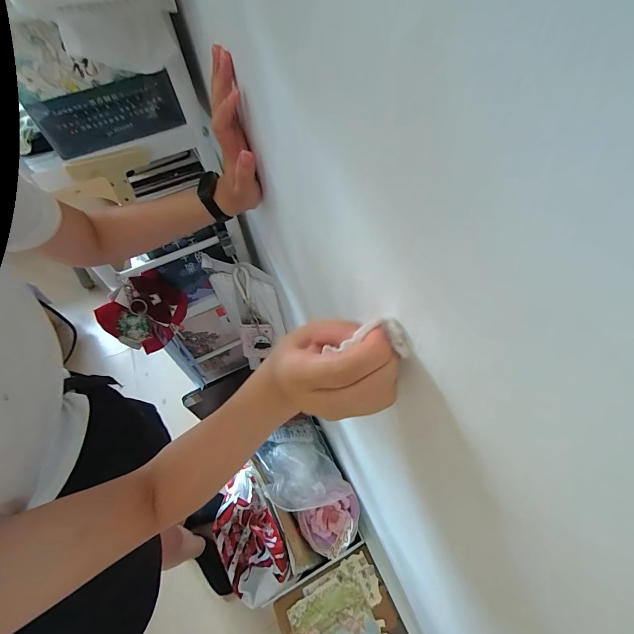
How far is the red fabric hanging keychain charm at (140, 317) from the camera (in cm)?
62.7
